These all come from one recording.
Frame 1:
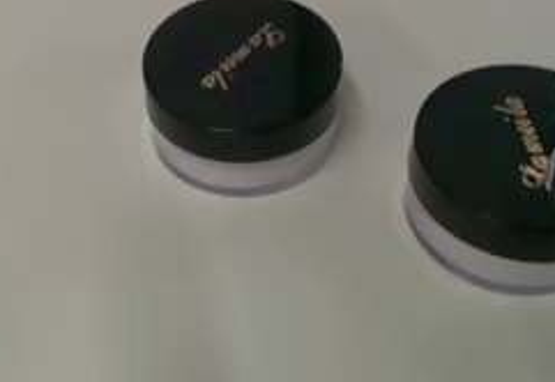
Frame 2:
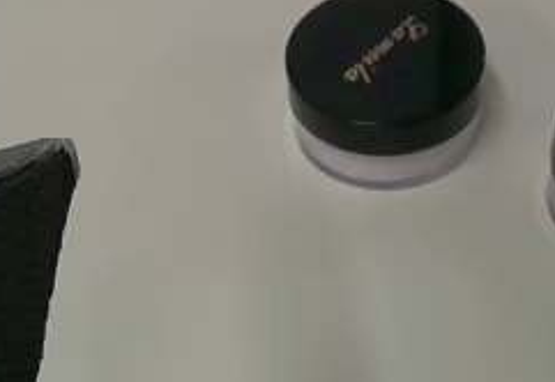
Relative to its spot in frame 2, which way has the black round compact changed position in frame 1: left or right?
left

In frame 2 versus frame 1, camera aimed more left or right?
left

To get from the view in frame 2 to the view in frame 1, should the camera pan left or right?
right

